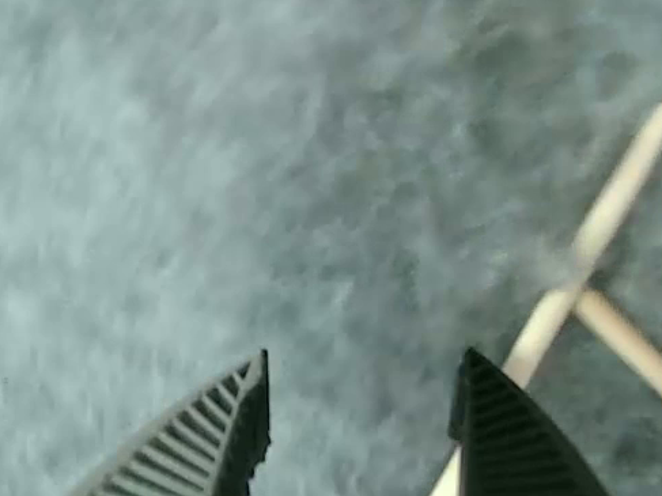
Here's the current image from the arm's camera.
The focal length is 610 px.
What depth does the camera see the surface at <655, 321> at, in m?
0.130 m

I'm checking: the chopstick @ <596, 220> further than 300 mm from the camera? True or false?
False

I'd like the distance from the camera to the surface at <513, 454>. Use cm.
9.4 cm

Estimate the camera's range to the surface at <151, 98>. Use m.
0.140 m

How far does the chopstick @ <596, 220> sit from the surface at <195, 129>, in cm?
8.9 cm

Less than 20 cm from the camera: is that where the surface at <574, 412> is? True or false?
True

